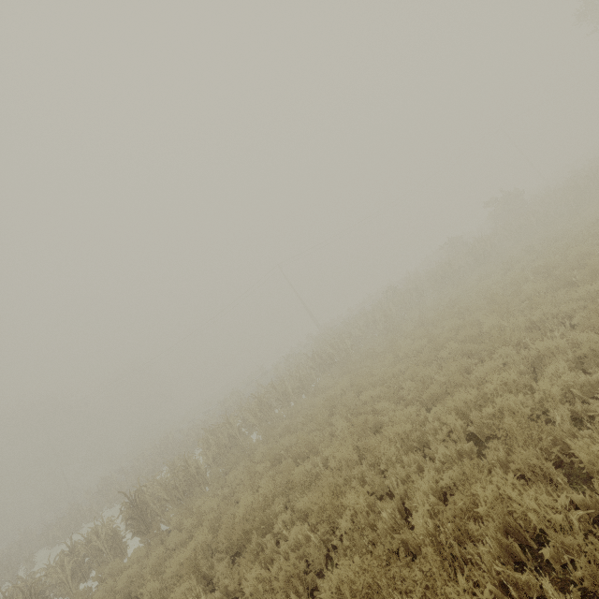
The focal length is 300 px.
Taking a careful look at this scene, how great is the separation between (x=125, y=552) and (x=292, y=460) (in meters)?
7.95

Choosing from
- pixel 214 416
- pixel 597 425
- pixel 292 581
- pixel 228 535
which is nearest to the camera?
pixel 597 425

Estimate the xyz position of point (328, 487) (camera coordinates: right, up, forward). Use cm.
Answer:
(59, -377, 602)

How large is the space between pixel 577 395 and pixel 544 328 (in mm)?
3124

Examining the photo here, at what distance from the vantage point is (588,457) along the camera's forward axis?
3291mm

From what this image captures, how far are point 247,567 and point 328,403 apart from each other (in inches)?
234

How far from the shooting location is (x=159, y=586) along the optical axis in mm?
6492

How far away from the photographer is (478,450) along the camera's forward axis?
518 centimetres

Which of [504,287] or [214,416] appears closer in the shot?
[504,287]

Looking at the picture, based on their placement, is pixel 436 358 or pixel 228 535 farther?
pixel 436 358

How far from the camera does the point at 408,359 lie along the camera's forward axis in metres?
10.8

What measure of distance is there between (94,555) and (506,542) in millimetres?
14103

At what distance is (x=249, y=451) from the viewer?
11.9 metres

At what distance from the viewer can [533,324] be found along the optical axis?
7852 mm

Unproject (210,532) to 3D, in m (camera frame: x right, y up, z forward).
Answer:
(-2.14, -5.57, 7.18)

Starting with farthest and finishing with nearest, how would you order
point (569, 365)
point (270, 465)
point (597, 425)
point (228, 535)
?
point (270, 465)
point (228, 535)
point (569, 365)
point (597, 425)

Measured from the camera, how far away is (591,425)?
4305mm

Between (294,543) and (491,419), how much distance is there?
4229 millimetres

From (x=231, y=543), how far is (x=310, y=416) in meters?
5.04

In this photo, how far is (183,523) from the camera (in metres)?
9.05

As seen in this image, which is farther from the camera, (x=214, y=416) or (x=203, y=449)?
(x=214, y=416)
